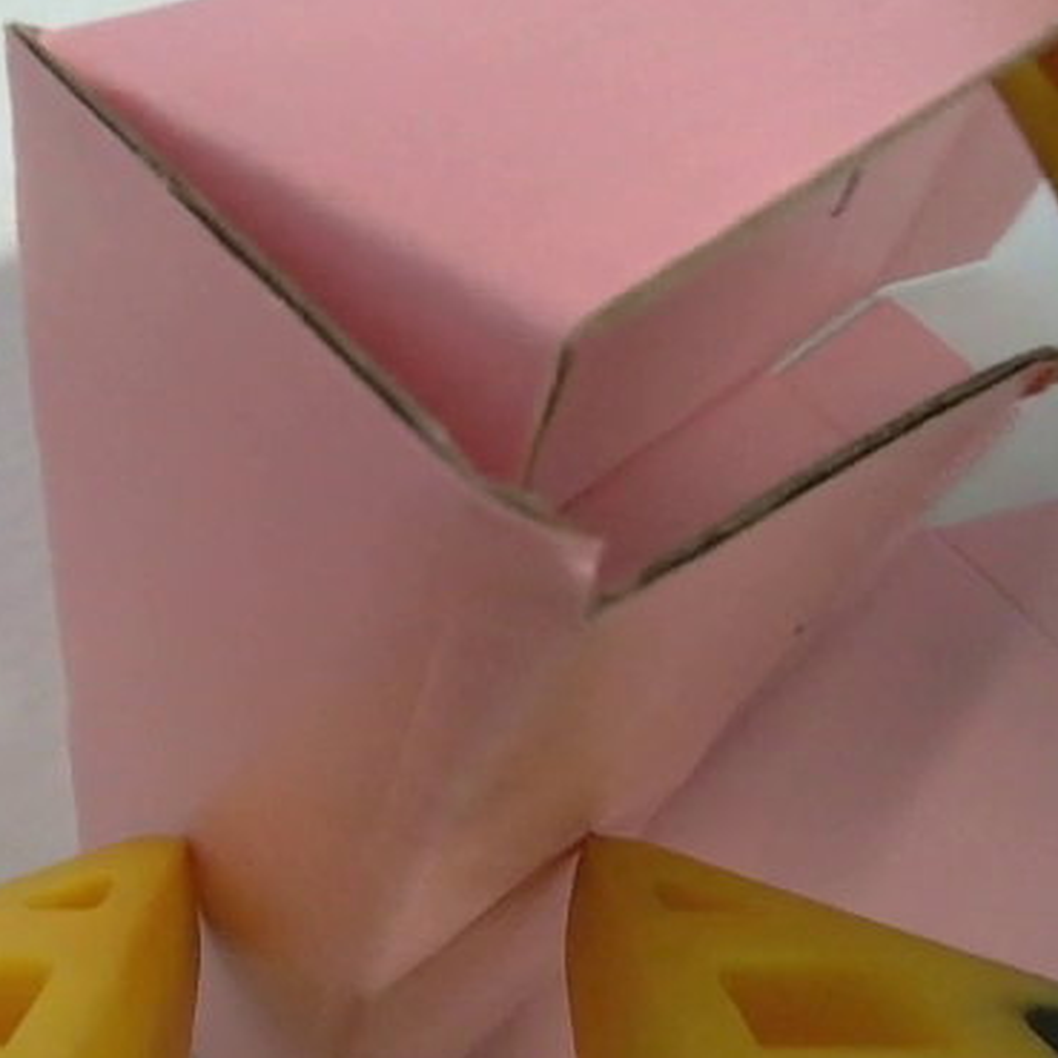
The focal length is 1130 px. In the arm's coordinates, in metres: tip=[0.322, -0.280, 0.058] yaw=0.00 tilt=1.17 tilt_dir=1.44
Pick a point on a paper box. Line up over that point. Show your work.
Paper box: at (339, 362)
Going straight down, the gripper lands at: (408, 893)
Error right in the image ~ -0.019 m
Error up in the image ~ 0.005 m
Image right, in the arm's axes = (cos(yaw), sin(yaw)) = (cos(0.00), sin(0.00)) = (1.000, 0.000)
Image up, in the arm's axes = (-sin(yaw), cos(yaw)) = (0.000, 1.000)
Move = error right * image right + error up * image up = -0.019 * (1.000, 0.000) + 0.005 * (0.000, 1.000) = (-0.019, 0.005) m
Target = tip + move = (0.322, -0.280) + (-0.019, 0.005) = (0.303, -0.275) m
Length of the move = sqrt((-0.019)**2 + 0.005**2) = 0.01965 m
Already lined up (within 0.02 m)? 0.01965 < 0.02, so yes
